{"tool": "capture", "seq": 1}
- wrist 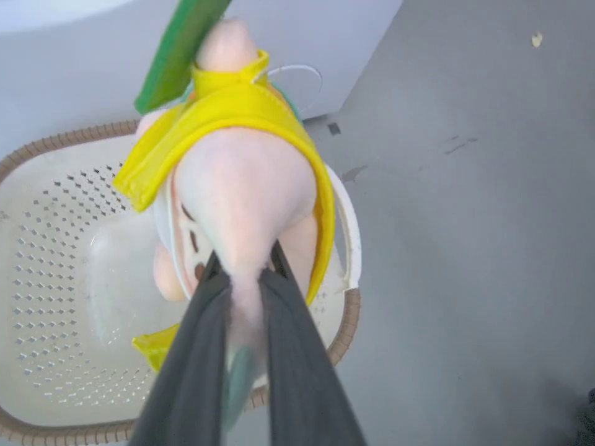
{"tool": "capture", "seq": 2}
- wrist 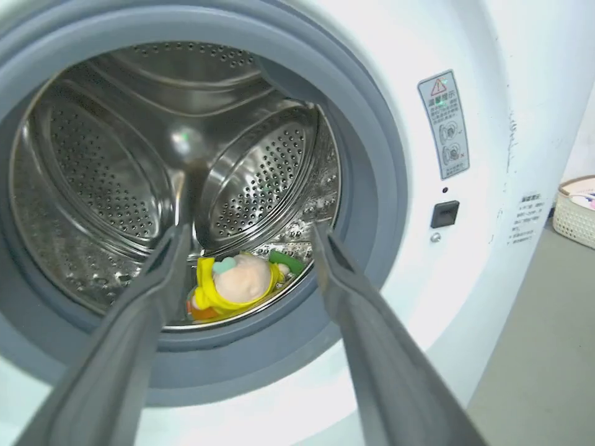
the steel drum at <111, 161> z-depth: 484 mm
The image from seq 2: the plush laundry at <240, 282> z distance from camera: 389 mm
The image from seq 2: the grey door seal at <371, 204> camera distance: 255 mm
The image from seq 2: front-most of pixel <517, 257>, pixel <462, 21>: Pixel <462, 21>
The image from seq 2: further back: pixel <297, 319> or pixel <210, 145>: Pixel <210, 145>
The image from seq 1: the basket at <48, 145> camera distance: 234 mm
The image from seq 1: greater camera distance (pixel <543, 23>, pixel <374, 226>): Pixel <543, 23>
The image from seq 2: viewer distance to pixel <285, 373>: 311 mm
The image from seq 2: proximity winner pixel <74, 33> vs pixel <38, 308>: Pixel <74, 33>
